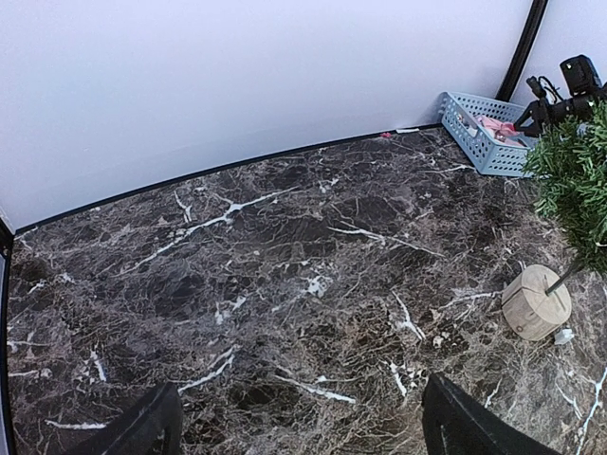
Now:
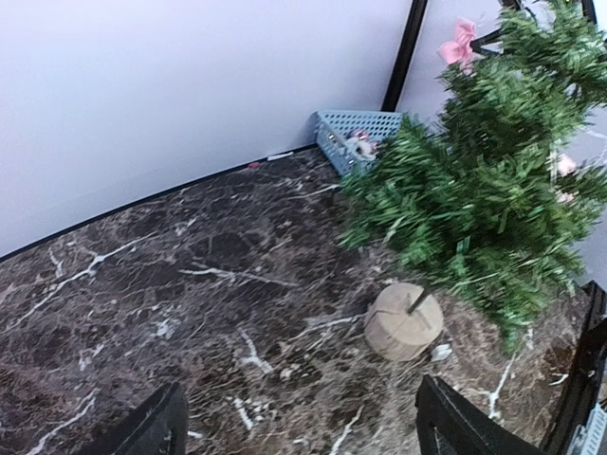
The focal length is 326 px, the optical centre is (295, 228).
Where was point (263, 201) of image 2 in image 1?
[402, 171]
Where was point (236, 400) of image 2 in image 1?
[391, 365]
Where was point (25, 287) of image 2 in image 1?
[144, 229]
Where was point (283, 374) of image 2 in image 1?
[435, 342]
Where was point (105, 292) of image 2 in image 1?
[246, 242]
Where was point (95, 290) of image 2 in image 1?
[233, 239]
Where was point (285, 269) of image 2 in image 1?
[431, 239]
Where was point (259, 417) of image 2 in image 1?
[413, 384]
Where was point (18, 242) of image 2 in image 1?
[133, 182]
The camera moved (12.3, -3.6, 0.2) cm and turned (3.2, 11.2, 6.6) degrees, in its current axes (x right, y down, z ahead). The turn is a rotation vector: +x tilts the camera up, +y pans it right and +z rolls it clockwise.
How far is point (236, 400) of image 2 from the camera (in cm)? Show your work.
Match in image 1: (391, 365)
Lens distortion: too large to triangulate
Depth by eye ≈ 32.3 cm
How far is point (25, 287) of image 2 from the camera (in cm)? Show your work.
Match in image 1: (144, 229)
Lens distortion: too large to triangulate
Depth by eye ≈ 35.9 cm
